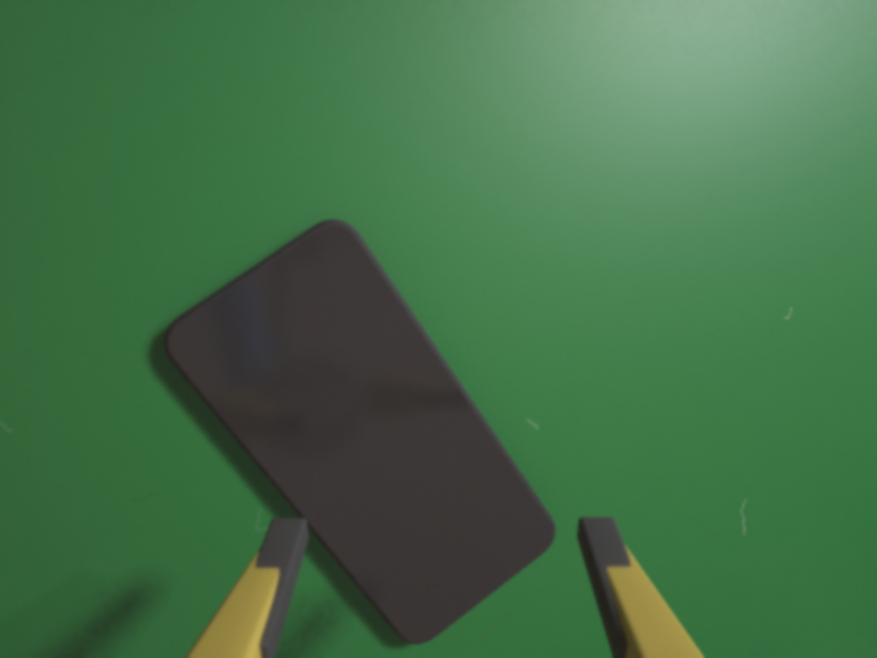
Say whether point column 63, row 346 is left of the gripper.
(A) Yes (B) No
(A)
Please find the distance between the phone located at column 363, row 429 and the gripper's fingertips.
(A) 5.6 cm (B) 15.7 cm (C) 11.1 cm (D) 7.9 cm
(A)
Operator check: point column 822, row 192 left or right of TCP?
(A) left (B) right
(B)
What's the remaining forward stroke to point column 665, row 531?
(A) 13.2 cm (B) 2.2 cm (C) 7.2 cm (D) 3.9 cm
(C)
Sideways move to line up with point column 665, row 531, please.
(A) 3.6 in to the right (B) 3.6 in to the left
(A)
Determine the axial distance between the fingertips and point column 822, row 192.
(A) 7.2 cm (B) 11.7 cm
(B)
